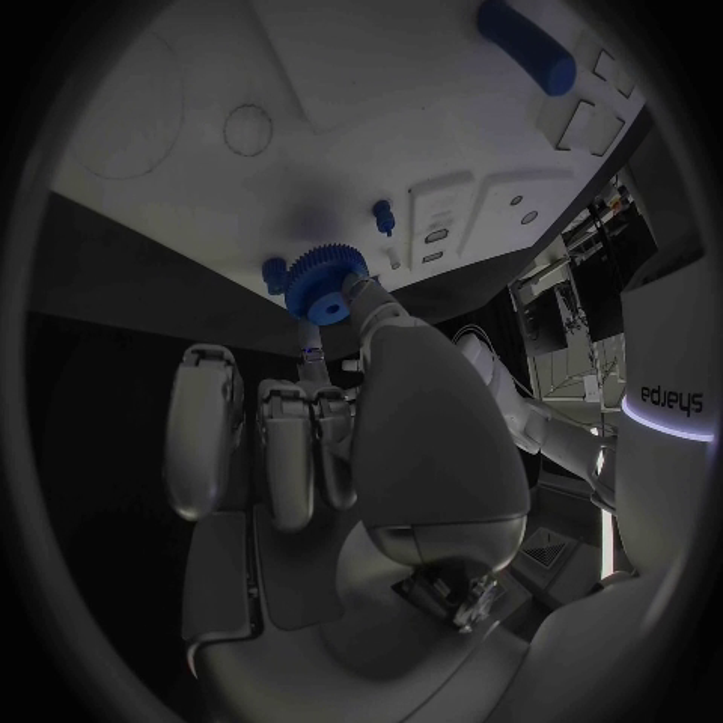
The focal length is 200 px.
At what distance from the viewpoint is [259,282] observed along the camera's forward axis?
6.96 inches

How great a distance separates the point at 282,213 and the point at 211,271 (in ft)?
0.254

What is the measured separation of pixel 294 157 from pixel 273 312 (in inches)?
7.27

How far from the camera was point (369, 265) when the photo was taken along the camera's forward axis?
0.702ft

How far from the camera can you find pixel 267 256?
0.149 m

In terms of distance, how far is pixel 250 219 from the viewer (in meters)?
0.109

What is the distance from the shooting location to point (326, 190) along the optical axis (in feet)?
0.363

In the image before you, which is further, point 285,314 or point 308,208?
point 285,314

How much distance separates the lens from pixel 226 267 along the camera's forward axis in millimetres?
140

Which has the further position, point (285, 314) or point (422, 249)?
point (285, 314)

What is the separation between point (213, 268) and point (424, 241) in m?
0.191

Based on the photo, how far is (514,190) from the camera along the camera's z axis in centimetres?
11.9

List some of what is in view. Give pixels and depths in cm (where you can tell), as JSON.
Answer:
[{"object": "board", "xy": [300, 122]}, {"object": "small blue peg", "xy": [386, 219], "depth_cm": 13.0}]

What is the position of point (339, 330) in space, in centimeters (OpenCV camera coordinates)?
(-3.3, -4.8, 40.2)

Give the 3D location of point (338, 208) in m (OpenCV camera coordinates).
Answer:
(-0.013, -0.087, 0.128)

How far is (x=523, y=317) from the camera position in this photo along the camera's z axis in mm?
1227

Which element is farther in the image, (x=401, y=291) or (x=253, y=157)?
(x=401, y=291)
